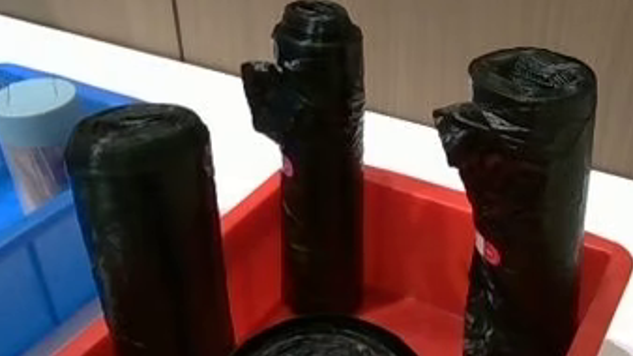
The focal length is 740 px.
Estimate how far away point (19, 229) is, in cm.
34.3
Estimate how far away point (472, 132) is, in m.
0.263
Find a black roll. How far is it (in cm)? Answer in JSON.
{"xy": [139, 158], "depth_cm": 22.1}
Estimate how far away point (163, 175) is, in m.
0.224
